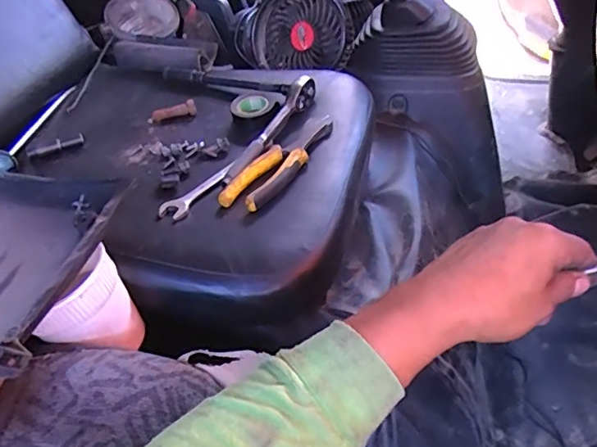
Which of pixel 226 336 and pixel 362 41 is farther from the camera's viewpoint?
pixel 362 41

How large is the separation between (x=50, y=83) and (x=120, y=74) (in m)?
0.10

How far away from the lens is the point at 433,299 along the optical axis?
0.33 meters

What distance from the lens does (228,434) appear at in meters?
0.30

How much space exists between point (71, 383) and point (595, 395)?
0.64 metres

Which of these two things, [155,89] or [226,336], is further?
[155,89]

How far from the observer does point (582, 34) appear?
1049mm

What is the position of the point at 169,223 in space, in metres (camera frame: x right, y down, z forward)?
(-0.129, 0.000, 0.534)

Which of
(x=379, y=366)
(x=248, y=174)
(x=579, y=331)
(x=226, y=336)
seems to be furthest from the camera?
(x=579, y=331)

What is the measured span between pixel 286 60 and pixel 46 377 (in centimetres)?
58.0

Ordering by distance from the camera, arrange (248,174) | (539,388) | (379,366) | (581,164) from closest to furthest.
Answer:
1. (379,366)
2. (248,174)
3. (539,388)
4. (581,164)

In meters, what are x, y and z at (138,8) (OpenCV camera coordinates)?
(-0.262, -0.353, 0.881)

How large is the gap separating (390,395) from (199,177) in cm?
35.0

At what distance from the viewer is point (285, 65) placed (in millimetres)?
824

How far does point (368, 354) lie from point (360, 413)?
0.03m

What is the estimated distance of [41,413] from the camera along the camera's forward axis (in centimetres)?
40.1

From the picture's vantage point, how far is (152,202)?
55.9 cm

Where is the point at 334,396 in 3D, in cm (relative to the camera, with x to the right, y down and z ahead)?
(2.1, 10.0, 30.9)

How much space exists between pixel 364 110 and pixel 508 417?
1.396 ft

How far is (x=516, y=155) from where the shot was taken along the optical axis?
122.7 cm

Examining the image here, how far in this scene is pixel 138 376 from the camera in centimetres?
40.2

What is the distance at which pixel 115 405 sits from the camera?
1.282ft

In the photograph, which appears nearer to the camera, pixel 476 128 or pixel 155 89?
pixel 155 89
